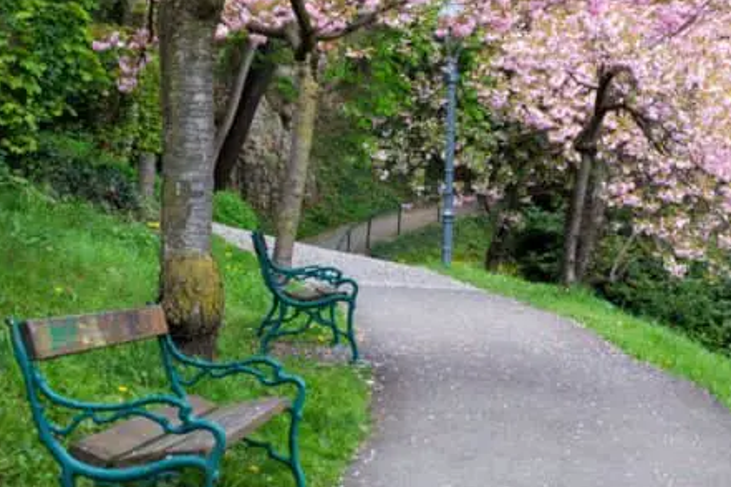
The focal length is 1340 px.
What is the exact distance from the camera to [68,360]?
889 centimetres

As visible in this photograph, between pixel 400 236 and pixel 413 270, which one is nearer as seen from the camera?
pixel 413 270

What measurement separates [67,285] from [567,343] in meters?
6.23

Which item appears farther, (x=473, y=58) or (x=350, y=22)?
(x=473, y=58)

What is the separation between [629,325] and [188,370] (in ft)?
32.8

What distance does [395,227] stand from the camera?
39.9 metres

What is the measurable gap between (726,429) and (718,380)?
2.98 meters

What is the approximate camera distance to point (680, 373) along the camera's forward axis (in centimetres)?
1361

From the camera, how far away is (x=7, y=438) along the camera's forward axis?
23.6 ft

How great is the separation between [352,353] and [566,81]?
39.3 feet

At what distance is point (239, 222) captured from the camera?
29.0 meters

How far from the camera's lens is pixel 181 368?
9605 millimetres

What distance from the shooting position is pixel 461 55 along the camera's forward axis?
30.6 m

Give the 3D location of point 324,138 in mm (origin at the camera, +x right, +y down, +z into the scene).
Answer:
(-1190, -3089, 39492)

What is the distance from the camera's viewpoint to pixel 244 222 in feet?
95.9

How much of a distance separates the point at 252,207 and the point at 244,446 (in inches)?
997

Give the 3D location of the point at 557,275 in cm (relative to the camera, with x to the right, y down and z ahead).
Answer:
(359, 60, 2485)

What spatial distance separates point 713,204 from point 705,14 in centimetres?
1294

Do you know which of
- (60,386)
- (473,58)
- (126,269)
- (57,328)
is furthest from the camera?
(473,58)

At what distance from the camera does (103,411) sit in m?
5.98

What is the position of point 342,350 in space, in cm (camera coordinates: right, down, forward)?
(-22, 105, 1327)

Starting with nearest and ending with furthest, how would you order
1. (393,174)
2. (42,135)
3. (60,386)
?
(60,386) → (42,135) → (393,174)

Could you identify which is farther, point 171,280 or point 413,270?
point 413,270
